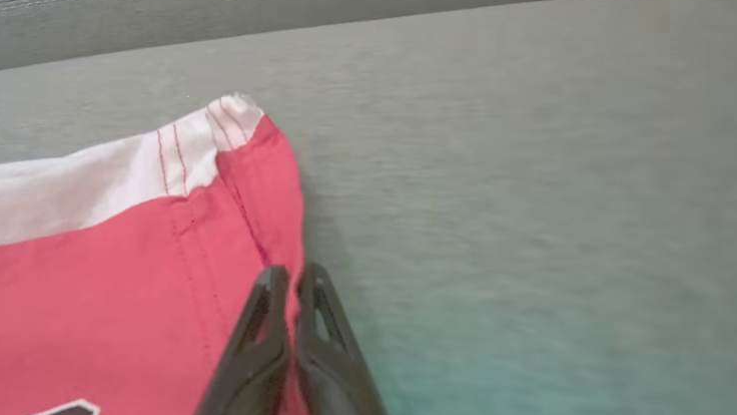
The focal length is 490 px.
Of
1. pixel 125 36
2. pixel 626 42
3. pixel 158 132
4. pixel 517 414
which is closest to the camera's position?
pixel 517 414

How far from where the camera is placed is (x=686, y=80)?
183 millimetres

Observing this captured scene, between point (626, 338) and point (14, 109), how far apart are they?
0.761 feet

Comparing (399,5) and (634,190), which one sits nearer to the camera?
(634,190)

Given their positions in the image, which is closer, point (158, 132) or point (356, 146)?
point (158, 132)

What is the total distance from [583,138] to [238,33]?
259mm

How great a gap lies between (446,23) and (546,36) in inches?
1.51

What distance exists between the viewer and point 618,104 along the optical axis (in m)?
0.175

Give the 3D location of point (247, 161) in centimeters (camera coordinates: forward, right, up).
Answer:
(13.7, -3.4, 1.3)

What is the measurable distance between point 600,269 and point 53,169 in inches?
5.96

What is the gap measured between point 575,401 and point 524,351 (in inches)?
0.56

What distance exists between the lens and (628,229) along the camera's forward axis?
141 millimetres

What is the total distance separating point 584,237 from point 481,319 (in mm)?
38

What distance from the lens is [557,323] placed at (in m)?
0.123

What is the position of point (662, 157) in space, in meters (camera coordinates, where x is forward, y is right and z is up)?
(0.158, 0.084, 0.014)

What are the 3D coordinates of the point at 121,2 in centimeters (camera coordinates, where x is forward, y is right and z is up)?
(33.0, -17.2, 14.4)

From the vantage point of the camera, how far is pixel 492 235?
13.9 cm

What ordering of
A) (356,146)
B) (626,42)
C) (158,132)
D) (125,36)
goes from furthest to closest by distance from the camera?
(125,36), (626,42), (356,146), (158,132)

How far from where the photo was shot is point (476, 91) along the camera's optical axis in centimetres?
18.1

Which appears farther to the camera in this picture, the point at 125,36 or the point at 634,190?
the point at 125,36

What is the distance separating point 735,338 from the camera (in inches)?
4.77

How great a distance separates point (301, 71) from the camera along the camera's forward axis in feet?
0.638

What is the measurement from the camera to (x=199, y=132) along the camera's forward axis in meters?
0.143
